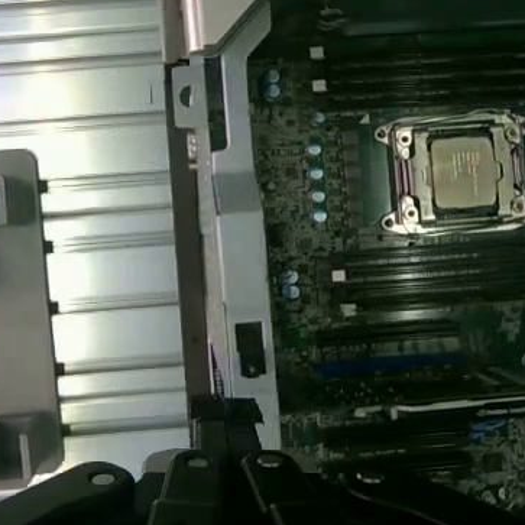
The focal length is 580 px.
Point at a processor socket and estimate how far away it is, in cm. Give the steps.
Location: (457, 165)
Opposite edges: (394, 178), (524, 168)
Size in pixels = sqrt((524 - 394)^2 + (178 - 168)^2) = 130 px
Physical size ≈ 8.3 cm
Distance from the camera = focal length * physical size / size in pixels = 580 * 8.3 / 130 = 37.0 cm
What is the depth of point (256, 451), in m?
0.123
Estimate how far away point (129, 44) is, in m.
0.379
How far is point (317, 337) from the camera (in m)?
0.353
